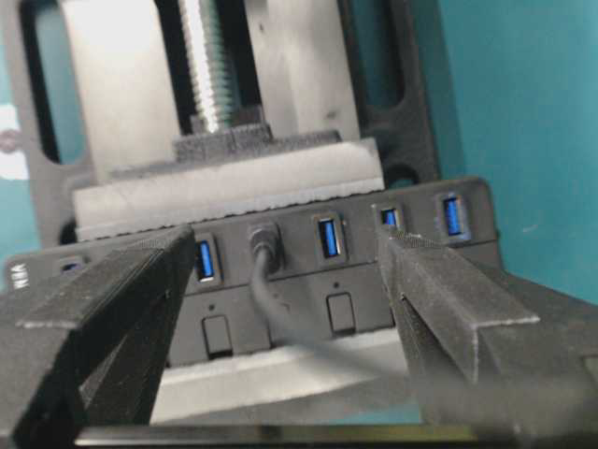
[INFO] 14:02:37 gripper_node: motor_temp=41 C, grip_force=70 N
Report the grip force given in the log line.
The grip force is 70 N.

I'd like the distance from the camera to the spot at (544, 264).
Approx. 0.259 metres.

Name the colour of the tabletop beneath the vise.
The tabletop is teal.

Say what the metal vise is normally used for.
Clamping things in place

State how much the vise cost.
Can't tell from the photo

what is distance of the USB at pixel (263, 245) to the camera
Approx. 0.184 metres.

